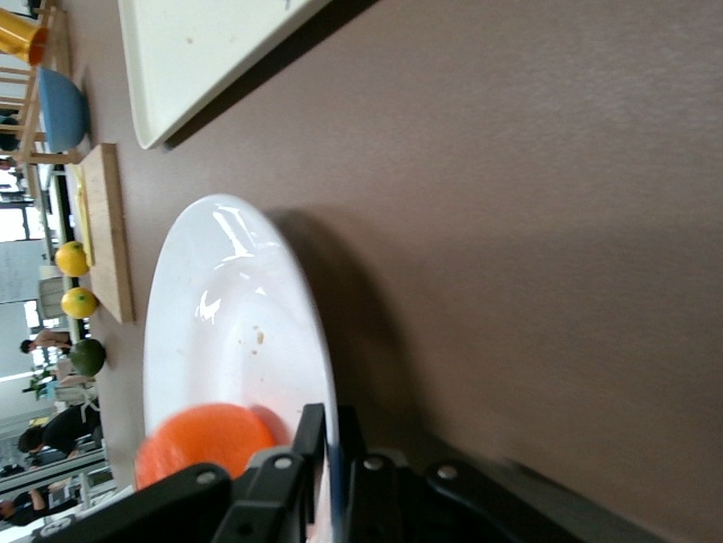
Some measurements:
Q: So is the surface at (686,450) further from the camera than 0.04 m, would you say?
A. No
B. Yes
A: B.
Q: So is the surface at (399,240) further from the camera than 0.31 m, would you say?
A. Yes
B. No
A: B.
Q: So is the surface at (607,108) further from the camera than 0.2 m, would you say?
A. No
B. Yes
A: A.
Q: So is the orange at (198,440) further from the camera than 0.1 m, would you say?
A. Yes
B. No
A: A.
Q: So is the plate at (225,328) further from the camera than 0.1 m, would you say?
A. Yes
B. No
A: A.
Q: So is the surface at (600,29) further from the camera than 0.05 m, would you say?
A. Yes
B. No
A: A.
